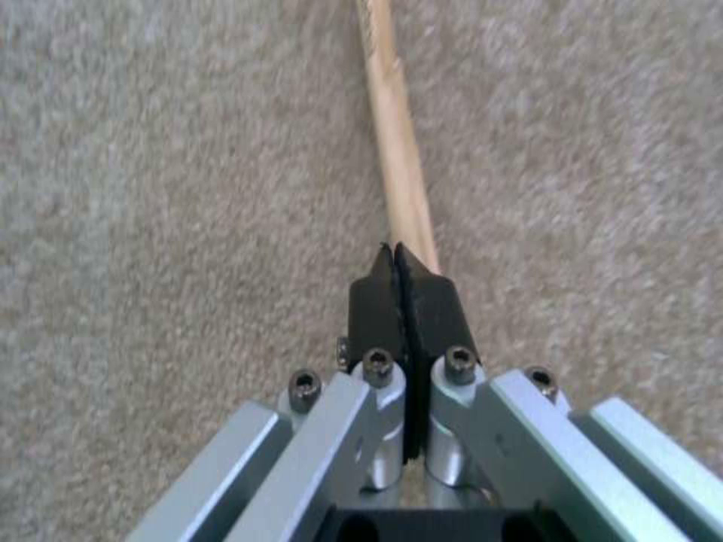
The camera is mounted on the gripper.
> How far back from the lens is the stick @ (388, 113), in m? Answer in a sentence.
Measured from the camera, the stick @ (388, 113) is 0.146 metres away.
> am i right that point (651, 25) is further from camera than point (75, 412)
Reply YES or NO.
YES
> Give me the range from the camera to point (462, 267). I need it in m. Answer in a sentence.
Point (462, 267) sits 0.160 metres from the camera.
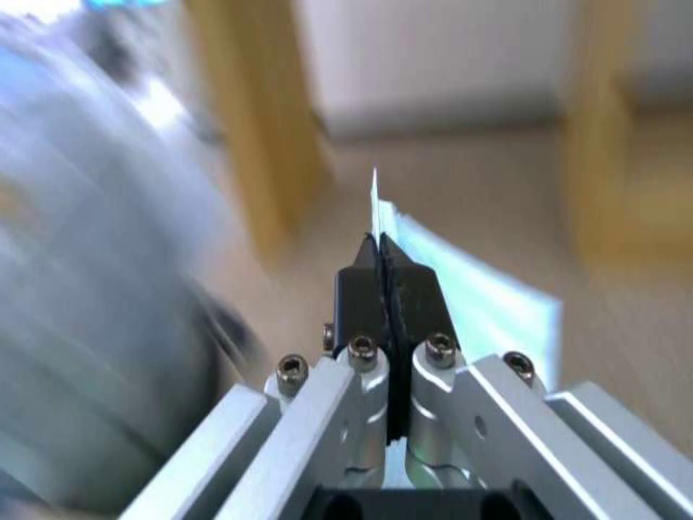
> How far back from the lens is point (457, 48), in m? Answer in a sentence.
Measured from the camera, point (457, 48) is 1.029 metres away.
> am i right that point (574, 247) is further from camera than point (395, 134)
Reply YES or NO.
NO
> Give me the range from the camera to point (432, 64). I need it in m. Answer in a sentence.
Point (432, 64) sits 1.073 metres from the camera.
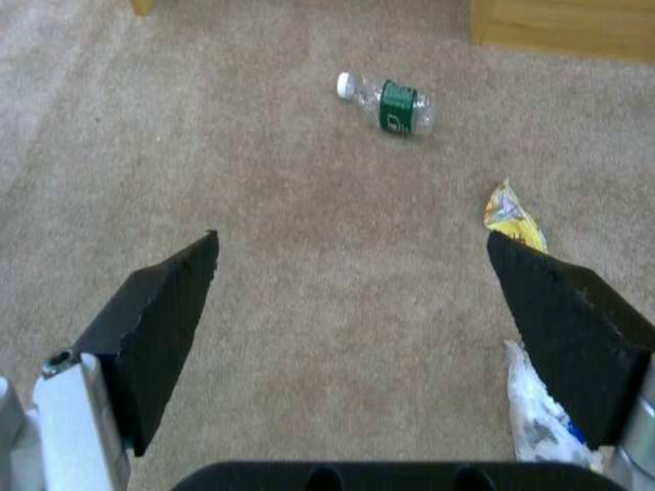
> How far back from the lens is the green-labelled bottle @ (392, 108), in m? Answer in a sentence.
Measured from the camera, the green-labelled bottle @ (392, 108) is 0.482 metres away.
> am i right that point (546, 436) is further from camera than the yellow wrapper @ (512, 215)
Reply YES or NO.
NO
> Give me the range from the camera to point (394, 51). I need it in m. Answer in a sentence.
Point (394, 51) sits 0.591 metres from the camera.
